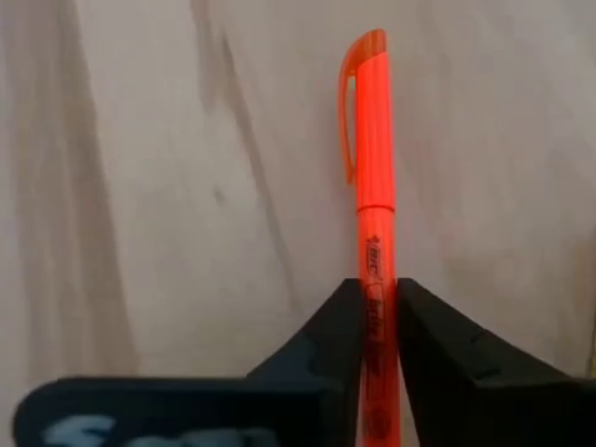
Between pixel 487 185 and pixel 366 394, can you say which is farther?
pixel 487 185

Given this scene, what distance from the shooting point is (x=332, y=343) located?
69 millimetres

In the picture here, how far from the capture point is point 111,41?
0.142 metres

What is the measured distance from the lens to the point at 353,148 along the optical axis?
0.133m

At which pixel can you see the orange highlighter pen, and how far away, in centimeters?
(371, 186), 10.7 centimeters

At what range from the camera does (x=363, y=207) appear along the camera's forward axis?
0.351ft

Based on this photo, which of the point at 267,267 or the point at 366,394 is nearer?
the point at 366,394

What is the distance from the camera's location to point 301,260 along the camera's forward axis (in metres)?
0.123

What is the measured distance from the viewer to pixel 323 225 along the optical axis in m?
0.126

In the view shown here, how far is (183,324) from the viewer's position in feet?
0.380

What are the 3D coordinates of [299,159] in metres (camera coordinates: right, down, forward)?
(0.001, -0.021, 0.133)

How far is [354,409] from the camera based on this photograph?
0.075 m

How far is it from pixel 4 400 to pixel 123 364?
0.029m

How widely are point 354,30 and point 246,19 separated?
0.130 ft

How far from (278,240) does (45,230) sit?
6.7 cm

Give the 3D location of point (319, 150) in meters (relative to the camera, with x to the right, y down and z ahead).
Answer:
(0.007, -0.024, 0.134)

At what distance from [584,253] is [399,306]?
0.266 feet

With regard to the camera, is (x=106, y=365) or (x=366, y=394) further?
(x=106, y=365)
